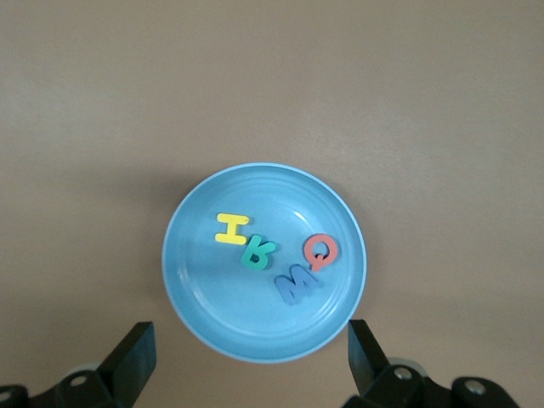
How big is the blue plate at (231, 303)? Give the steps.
Real size ≈ 19.6 cm
Opposite edges: (162, 263), (365, 263)
Size in pixels = 365 − 162 = 203 px
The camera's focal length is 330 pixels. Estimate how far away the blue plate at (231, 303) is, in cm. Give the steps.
Distance from the camera = focal length × real size ÷ size in pixels = 330 × 19.6 ÷ 203 = 31.9 cm
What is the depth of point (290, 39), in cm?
32.2
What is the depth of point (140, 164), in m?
0.34
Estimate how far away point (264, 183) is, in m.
0.32
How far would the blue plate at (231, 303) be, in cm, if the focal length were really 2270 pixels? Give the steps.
Distance from the camera = focal length × real size ÷ size in pixels = 2270 × 19.6 ÷ 203 = 219.2 cm
